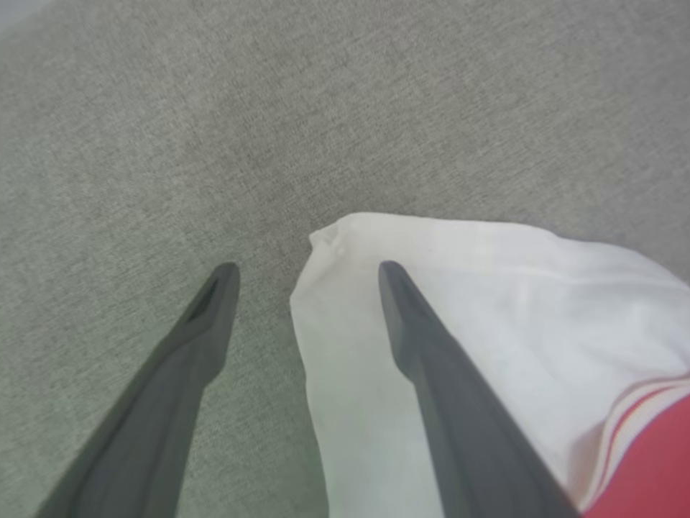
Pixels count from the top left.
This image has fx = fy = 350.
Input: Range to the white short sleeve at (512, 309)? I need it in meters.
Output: 0.124 meters
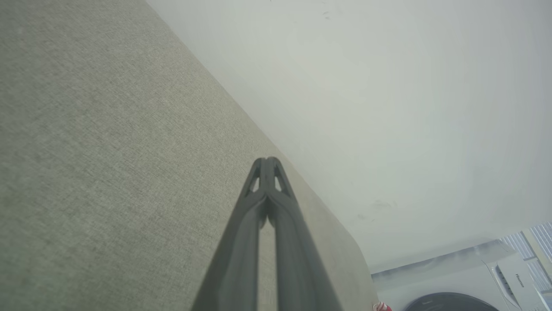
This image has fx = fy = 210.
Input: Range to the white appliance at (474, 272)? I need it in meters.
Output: 0.941 meters
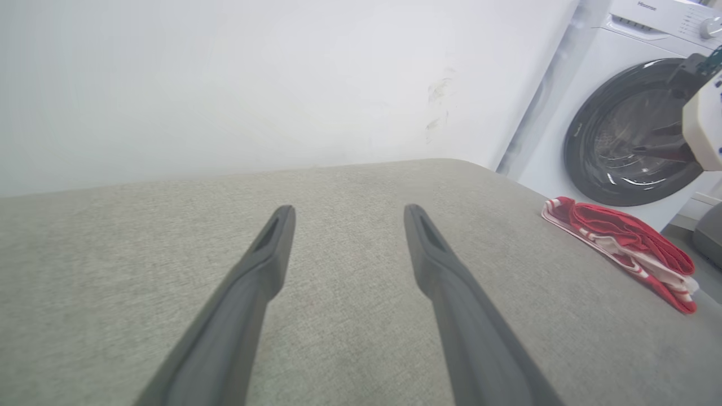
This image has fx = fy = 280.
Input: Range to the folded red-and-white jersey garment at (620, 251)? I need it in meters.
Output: 0.332 meters
